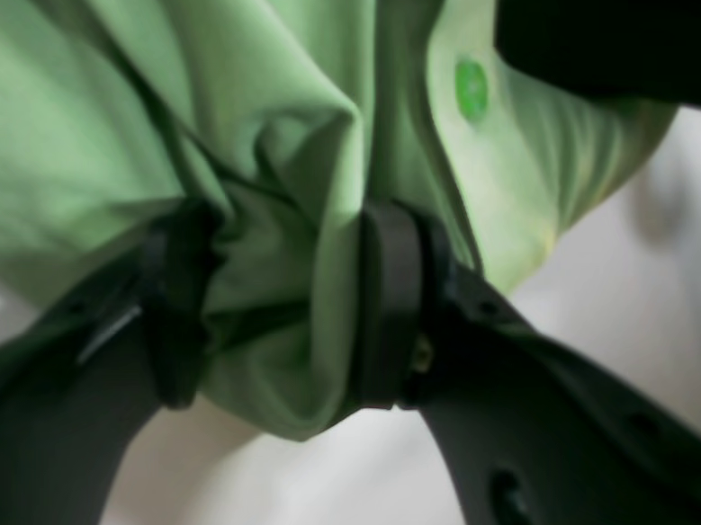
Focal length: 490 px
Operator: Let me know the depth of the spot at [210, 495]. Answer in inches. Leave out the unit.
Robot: 4.7
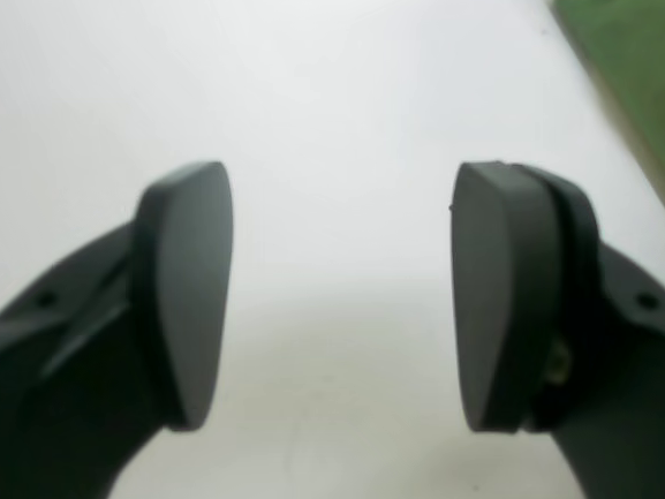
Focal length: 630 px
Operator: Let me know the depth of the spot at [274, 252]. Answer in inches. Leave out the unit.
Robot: 8.3
